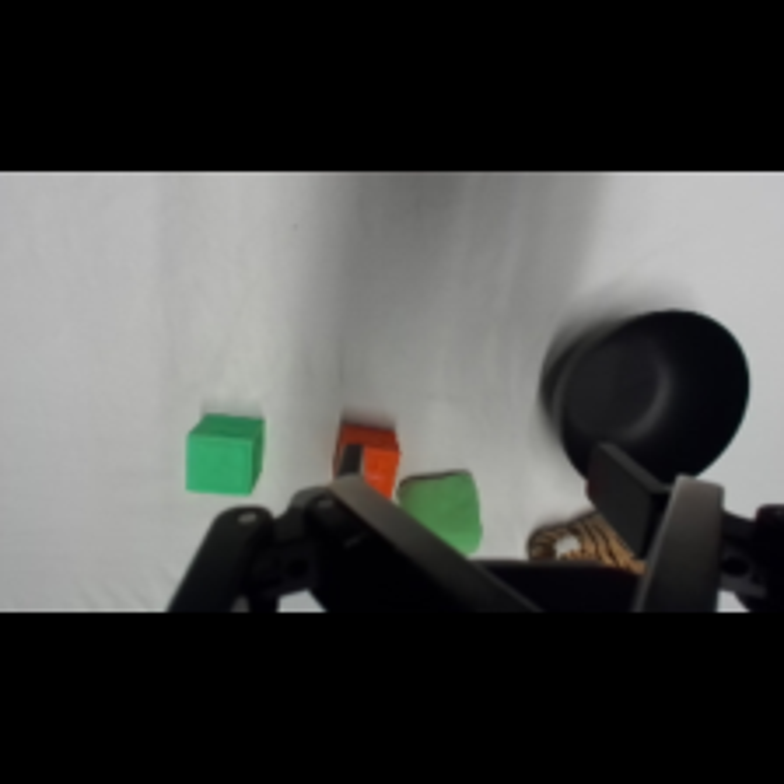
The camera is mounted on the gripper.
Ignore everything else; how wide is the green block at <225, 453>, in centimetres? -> About 6.1 centimetres.
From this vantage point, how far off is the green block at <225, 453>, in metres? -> About 0.368 metres.
